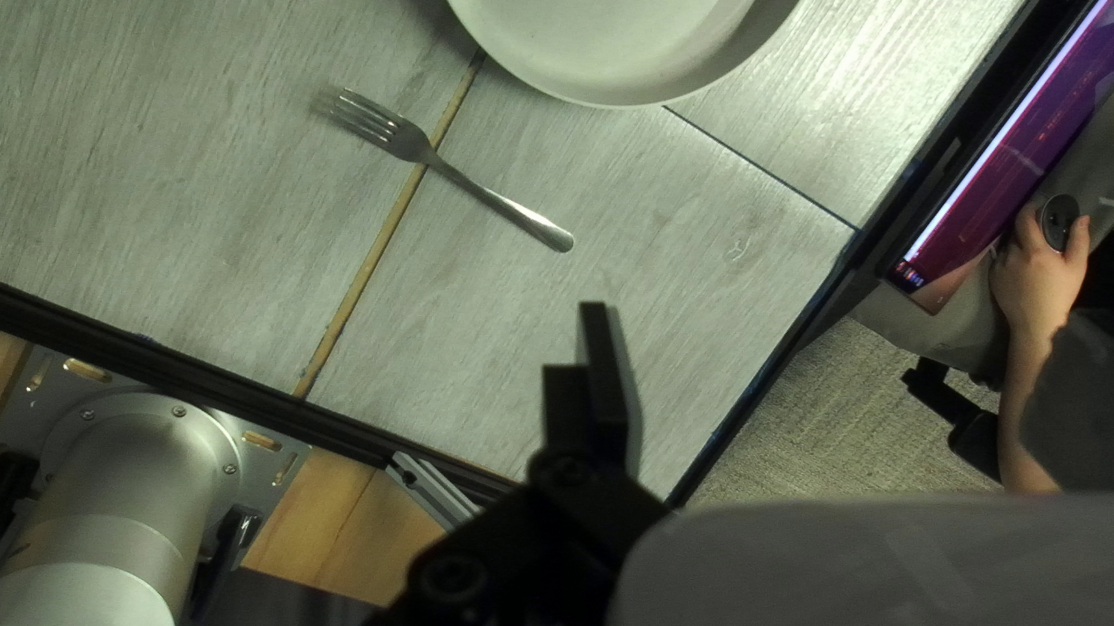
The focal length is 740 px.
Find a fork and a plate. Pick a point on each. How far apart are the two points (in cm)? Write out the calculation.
Fork: at (374, 122), depth ≈ 45.4 cm
Plate: at (615, 35), depth ≈ 45.8 cm
Offset across the image ≈ 15.9 cm
Depth offset = 45.8 - 45.4 = 0.4 cm
Distance = sqrt(offset across the image^2 + depth offset^2) = sqrt(15.9^2 + 0.4^2) = 15.9 cm
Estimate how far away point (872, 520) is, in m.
0.077
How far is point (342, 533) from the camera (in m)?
0.570
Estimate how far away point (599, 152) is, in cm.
49.0
